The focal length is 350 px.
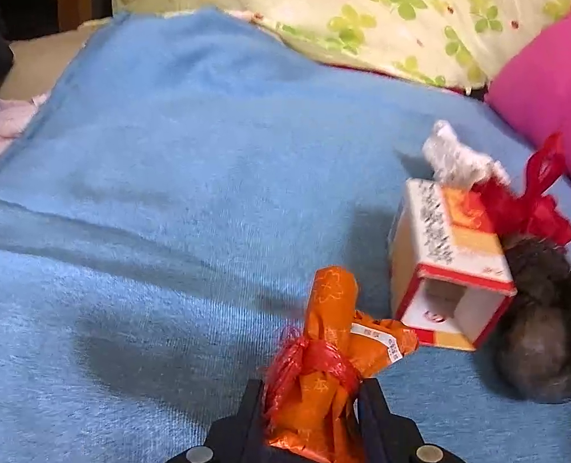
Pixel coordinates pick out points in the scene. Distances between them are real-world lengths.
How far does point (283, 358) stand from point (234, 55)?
438 millimetres

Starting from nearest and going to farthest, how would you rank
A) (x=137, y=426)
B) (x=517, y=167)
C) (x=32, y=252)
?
(x=137, y=426) → (x=32, y=252) → (x=517, y=167)

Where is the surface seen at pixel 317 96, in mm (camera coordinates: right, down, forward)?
(36, -169, 409)

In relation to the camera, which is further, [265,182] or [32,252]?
[265,182]

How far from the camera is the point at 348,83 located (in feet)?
1.567

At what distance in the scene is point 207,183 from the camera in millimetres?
248

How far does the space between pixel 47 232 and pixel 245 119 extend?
0.688 ft

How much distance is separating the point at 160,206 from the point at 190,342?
0.108 m

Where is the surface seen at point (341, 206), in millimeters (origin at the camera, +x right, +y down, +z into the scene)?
(38, -18, 240)

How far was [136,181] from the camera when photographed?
0.805 feet

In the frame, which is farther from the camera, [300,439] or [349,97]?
[349,97]

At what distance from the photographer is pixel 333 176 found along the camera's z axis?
0.877 feet

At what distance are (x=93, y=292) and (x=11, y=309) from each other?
57 millimetres

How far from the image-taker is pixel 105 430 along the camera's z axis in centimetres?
11.4

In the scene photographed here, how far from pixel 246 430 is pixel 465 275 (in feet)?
0.340

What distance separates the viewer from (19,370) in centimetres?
12.6

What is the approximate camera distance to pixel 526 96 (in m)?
0.434

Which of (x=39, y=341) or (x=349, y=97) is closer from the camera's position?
(x=39, y=341)

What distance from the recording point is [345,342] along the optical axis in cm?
11.7

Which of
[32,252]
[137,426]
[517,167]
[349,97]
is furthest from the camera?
[349,97]

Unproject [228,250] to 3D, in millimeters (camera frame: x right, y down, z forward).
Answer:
(-33, 11, 201)

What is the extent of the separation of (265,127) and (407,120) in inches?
6.94

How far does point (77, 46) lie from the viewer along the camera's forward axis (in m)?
0.452
